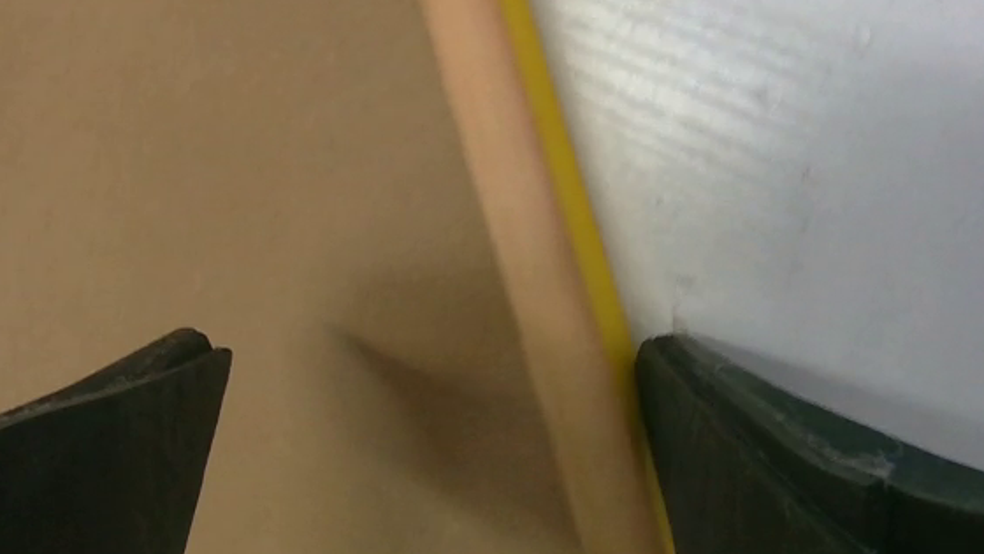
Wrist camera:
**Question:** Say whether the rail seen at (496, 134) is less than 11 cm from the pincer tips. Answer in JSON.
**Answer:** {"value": true}

